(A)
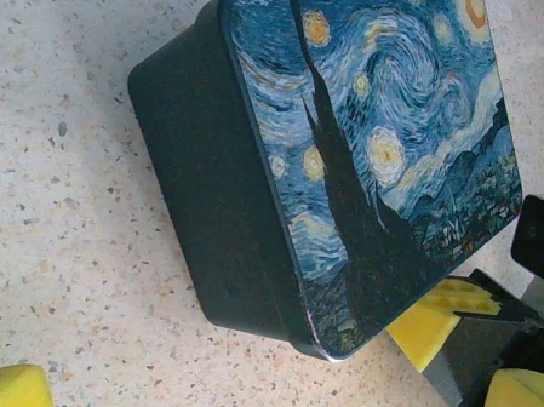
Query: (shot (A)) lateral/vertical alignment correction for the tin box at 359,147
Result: The gripper is lined up with the tin box at 359,147 once it moves 3.3 cm to the right and 1.7 cm up.
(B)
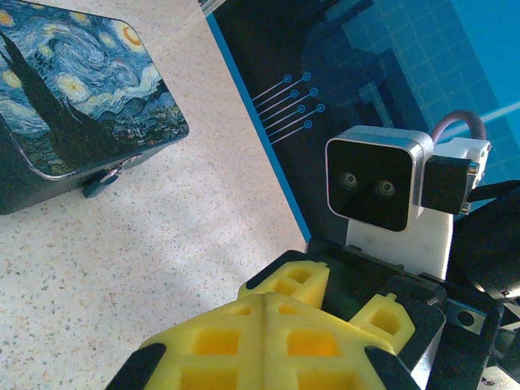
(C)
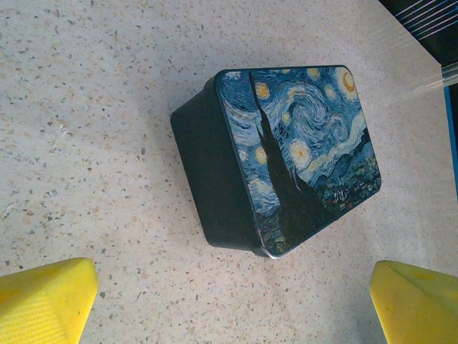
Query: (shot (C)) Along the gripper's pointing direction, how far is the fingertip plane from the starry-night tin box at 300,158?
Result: For the fingertips to be even with the starry-night tin box at 300,158, the arm must advance 12.6 cm.
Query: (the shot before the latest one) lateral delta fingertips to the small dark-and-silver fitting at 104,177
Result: To be in line with the small dark-and-silver fitting at 104,177, the fingertips should slide 14.0 cm to the left.
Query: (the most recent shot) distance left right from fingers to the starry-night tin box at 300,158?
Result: Taken left-right from the claw, the starry-night tin box at 300,158 is located 5.1 cm to the right.
